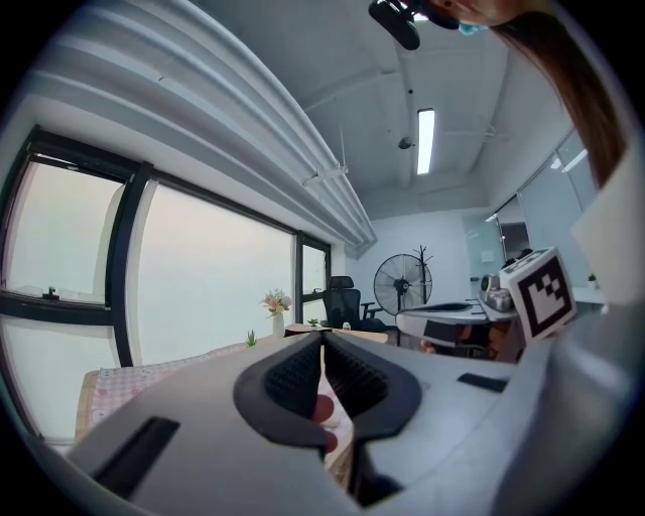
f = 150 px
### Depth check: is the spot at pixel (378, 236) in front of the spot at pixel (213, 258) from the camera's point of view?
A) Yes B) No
B

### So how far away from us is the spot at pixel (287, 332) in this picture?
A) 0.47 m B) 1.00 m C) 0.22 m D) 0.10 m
B

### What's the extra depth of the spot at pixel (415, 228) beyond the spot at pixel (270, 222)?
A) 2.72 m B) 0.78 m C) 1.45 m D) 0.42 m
C

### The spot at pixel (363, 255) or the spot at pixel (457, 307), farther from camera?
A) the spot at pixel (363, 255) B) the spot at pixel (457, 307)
A

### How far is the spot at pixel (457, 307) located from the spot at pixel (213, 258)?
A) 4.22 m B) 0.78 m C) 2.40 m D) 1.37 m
D

